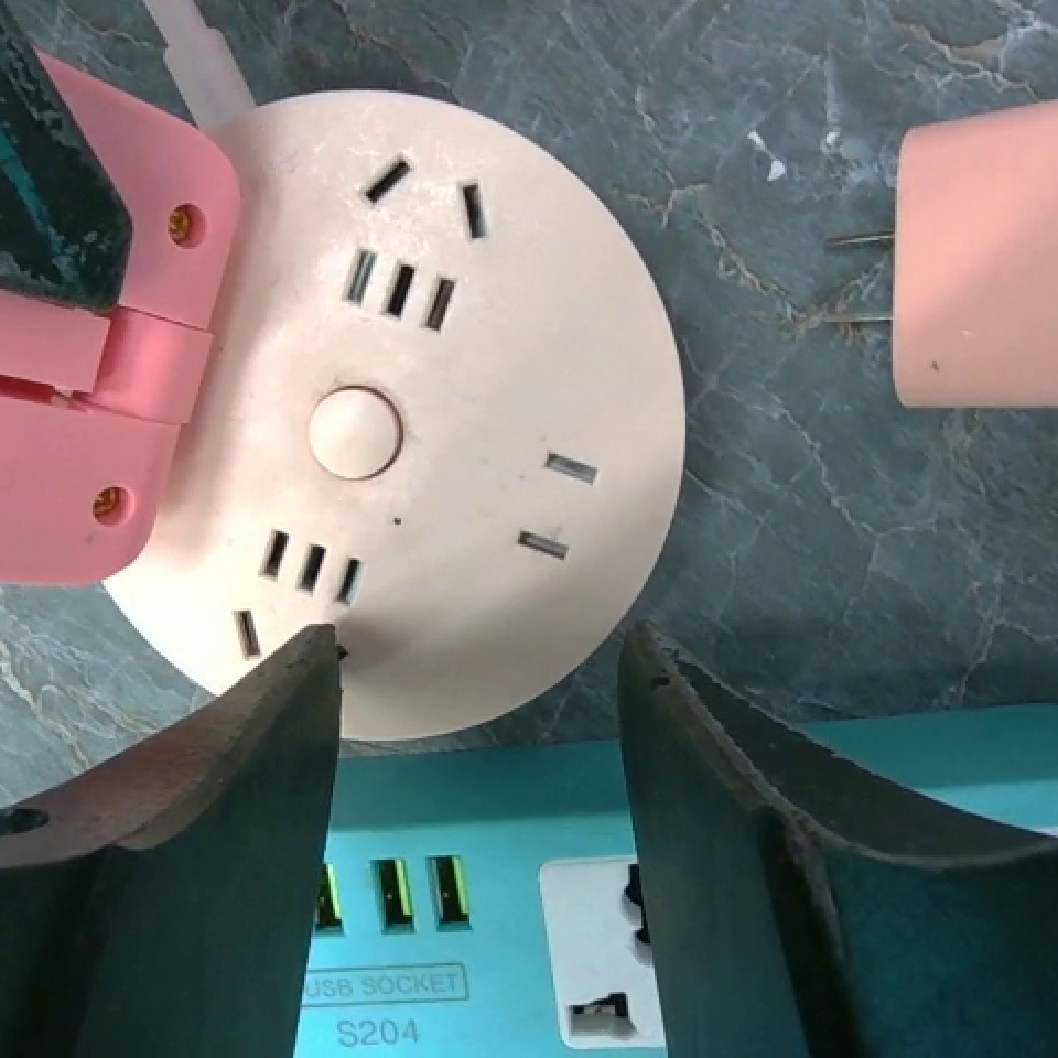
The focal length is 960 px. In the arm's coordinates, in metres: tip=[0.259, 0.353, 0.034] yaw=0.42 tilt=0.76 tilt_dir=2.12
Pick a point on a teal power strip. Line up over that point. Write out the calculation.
Teal power strip: pixel (430, 979)
Where the gripper would land: (477, 637)
Error right in the picture ~ -0.007 m
Error up in the picture ~ -0.058 m
Picture right, in the arm's axes = (cos(yaw), sin(yaw)) = (cos(0.42), sin(0.42)) = (0.913, 0.408)
Picture up, in the arm's axes = (-sin(yaw), cos(yaw)) = (-0.408, 0.913)
Move = error right * picture right + error up * picture up = -0.007 * (0.913, 0.408) + (-0.058) * (-0.408, 0.913) = (0.017, -0.056) m
New position = tip + move = (0.259, 0.353) + (0.017, -0.056) = (0.276, 0.297) m
Length of the move = sqrt(0.017**2 + (-0.056)**2) = 0.059 m
Lined up before the move (within 0.02 m)? 0.059 >= 0.02, so no
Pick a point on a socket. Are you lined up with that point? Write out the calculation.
Socket: pixel (424, 483)
Where the gripper would land: (477, 637)
Error right in the picture ~ -0.008 m
Error up in the picture ~ 0.024 m
Picture right, in the arm's axes = (cos(yaw), sin(yaw)) = (cos(0.42), sin(0.42)) = (0.913, 0.408)
Picture up, in the arm's axes = (-sin(yaw), cos(yaw)) = (-0.408, 0.913)
Move = error right * picture right + error up * picture up = -0.008 * (0.913, 0.408) + 0.024 * (-0.408, 0.913) = (-0.017, 0.019) m
New position = tip + move = (0.259, 0.353) + (-0.017, 0.019) = (0.242, 0.372) m
Length of the move = sqrt((-0.017)**2 + 0.019**2) = 0.025 m
Lined up (within 0.02 m)? 0.025 >= 0.02, so no
